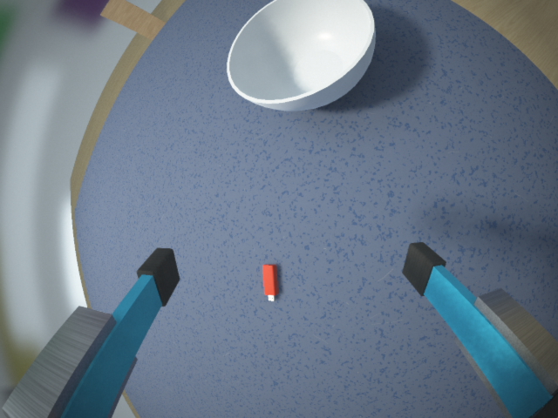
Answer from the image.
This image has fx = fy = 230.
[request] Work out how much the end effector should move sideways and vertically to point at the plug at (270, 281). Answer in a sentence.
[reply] Shift 1.3 centimetres to the left and 8.8 centimetres down.
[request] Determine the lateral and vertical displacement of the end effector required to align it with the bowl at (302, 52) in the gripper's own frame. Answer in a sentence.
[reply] The move is 2.5 centimetres to the right and 15.6 centimetres up.
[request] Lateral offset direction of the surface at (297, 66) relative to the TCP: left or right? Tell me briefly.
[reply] From what I can see, right.
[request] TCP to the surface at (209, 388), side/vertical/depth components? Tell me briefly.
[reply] 11.7 centimetres to the left, 31.3 centimetres down and 9.6 centimetres forward.
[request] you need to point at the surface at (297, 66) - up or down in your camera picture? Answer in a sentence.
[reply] It's up.
